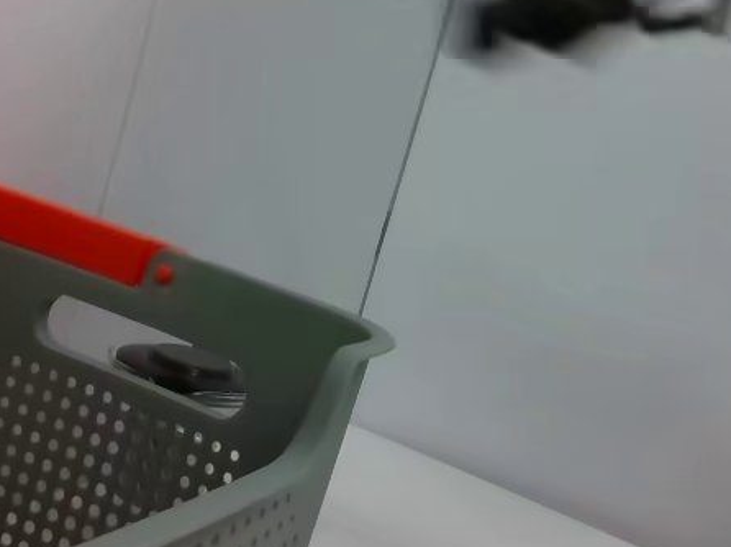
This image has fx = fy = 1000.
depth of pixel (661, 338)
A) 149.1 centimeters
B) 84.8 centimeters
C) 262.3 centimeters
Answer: B
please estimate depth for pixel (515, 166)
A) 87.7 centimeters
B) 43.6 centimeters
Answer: A
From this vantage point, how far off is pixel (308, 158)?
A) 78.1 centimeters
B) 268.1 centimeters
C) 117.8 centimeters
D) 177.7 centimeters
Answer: A
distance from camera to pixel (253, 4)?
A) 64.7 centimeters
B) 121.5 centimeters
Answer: A
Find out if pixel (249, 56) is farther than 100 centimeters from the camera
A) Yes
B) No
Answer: B
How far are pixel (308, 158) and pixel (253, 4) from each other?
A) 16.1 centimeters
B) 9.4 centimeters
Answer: A
